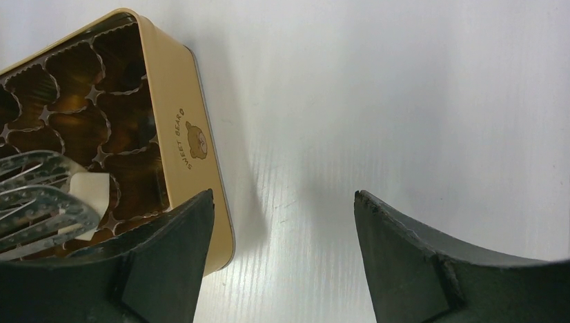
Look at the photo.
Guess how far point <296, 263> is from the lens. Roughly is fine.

21 cm

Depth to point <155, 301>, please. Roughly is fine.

8 cm

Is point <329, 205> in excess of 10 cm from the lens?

Yep

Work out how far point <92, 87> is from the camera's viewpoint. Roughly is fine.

21 cm

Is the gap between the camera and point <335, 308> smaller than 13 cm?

Nope

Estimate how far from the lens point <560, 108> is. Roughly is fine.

17 cm

